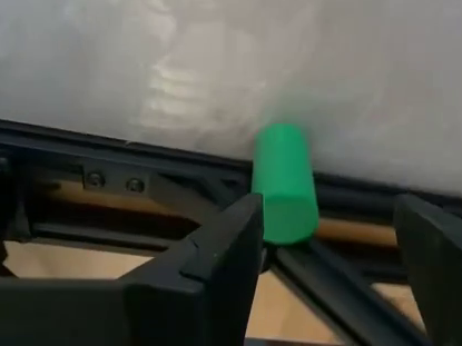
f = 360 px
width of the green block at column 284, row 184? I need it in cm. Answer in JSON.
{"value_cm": 2.8}

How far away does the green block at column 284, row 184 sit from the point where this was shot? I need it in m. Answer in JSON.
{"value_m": 0.157}

